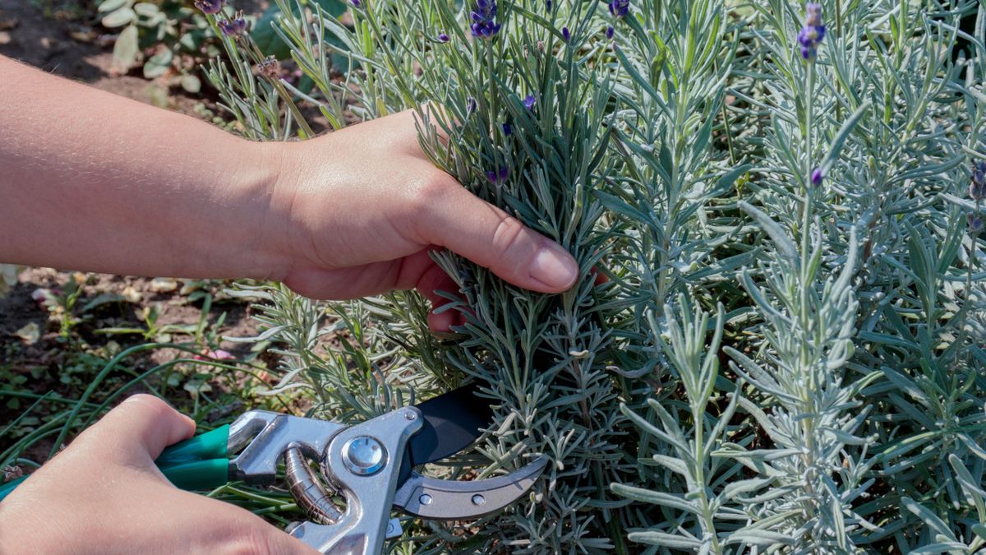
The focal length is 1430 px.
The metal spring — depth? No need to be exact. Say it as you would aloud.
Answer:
fifty-nine centimetres
